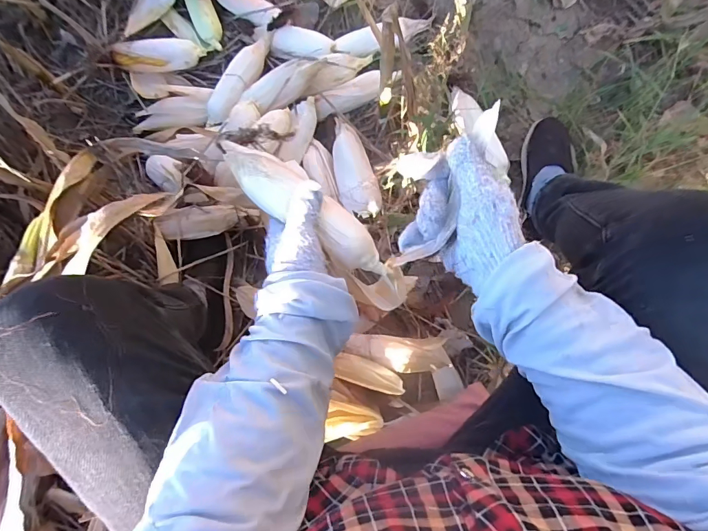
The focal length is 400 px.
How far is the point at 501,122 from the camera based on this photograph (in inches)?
33.41

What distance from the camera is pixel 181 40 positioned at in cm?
86.5

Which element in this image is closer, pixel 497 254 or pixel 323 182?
pixel 497 254

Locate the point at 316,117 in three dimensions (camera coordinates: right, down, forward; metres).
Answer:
(-0.080, -0.312, 0.860)

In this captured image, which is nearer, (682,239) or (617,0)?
(682,239)

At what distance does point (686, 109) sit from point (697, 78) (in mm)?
90

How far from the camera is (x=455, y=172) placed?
0.375 m

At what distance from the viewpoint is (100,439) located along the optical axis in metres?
0.315

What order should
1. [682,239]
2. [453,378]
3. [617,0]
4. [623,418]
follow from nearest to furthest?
[623,418] → [682,239] → [453,378] → [617,0]

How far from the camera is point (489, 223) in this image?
0.351 metres

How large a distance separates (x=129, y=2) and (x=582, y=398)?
1.123 metres

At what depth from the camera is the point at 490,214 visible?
1.151 feet

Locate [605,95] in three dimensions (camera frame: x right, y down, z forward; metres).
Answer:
(0.515, -0.348, 0.835)

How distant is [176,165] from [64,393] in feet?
1.729

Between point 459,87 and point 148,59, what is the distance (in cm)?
65.7

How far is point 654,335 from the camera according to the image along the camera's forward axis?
1.102 feet

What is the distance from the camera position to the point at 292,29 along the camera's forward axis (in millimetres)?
873

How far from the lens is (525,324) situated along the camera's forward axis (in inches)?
13.42

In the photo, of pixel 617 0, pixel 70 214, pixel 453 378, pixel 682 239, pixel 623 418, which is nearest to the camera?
pixel 623 418

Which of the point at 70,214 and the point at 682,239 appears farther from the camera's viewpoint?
the point at 70,214

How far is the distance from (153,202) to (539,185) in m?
0.622

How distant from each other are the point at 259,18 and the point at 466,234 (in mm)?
811

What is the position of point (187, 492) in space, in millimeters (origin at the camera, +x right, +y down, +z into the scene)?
(-121, 165, 290)
